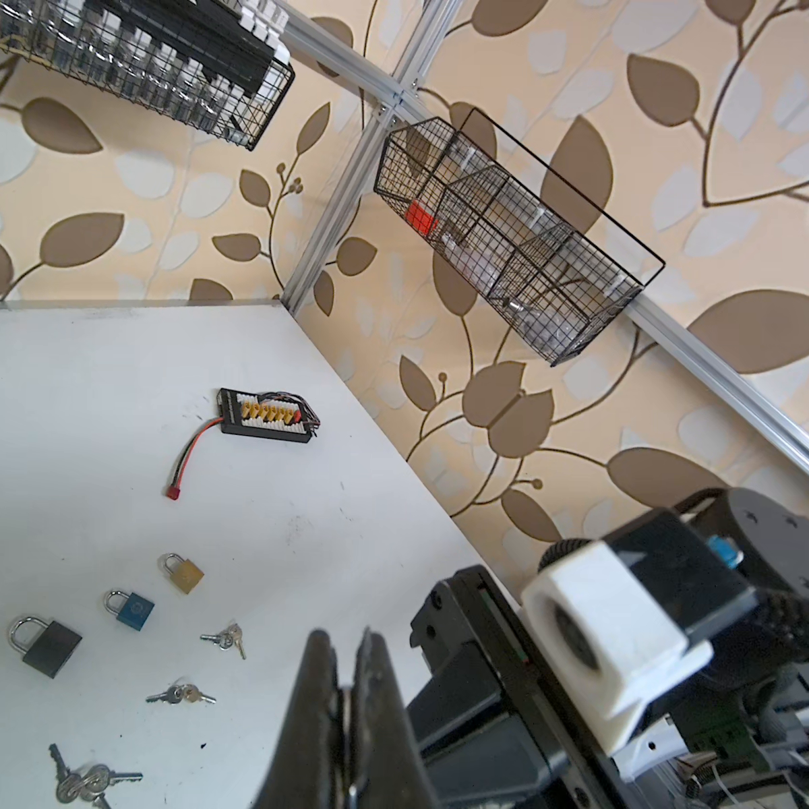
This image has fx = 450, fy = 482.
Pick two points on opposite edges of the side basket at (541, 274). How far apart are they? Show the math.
Physical size ~ 42.9 cm
Opposite edges: (417, 124), (612, 319)
Size in the image = sqrt((612 - 417)**2 + (319 - 124)**2) = 276 px
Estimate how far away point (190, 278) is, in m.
0.78
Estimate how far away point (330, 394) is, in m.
0.82
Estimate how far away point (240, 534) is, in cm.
53.6
